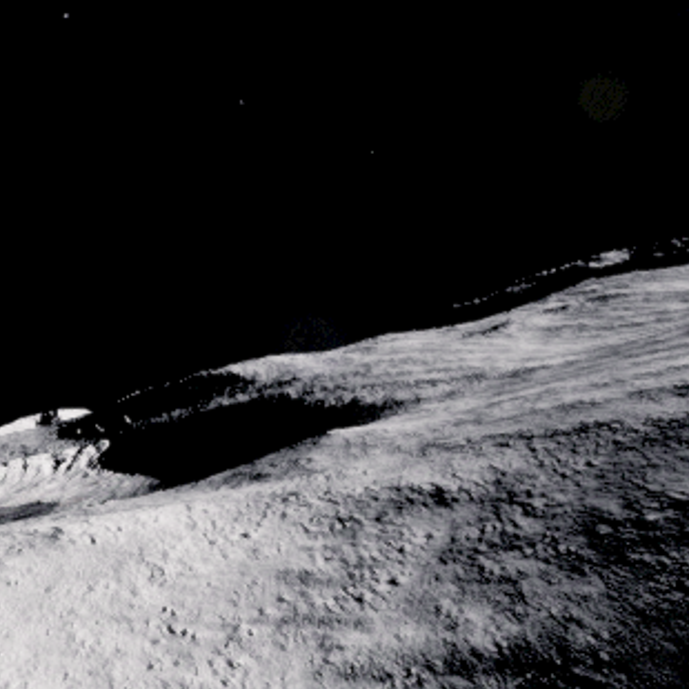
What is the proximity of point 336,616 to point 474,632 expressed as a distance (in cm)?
1101

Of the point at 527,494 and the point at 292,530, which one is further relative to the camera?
the point at 292,530

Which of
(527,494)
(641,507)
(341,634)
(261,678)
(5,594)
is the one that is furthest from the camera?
(527,494)

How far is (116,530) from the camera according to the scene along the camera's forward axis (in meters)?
76.5

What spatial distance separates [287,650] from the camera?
5350cm

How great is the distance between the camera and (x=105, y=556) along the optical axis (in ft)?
230

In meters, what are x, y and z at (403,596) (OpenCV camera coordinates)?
(5.16, 18.26, 57.48)

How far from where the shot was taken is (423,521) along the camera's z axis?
232 feet

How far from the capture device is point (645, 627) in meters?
44.0

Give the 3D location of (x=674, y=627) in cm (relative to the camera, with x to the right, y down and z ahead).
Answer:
(1973, 1652, 4276)

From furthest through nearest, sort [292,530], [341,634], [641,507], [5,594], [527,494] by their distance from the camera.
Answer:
[292,530]
[527,494]
[5,594]
[641,507]
[341,634]

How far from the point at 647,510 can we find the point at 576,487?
9.98 m

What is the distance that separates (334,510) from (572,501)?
2589 cm

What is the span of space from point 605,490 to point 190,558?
36985 millimetres

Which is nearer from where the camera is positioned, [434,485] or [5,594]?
[5,594]

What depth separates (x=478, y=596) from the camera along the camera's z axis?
54.3 metres

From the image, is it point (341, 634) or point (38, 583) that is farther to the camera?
point (38, 583)

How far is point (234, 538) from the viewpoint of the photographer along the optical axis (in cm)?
7473

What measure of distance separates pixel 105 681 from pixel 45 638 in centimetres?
703

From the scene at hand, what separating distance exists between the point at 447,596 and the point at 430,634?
4.52 m

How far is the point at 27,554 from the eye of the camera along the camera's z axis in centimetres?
7017

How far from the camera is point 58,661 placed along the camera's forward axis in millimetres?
54391

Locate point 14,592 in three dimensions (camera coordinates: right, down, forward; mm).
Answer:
(-23160, 17381, 62871)
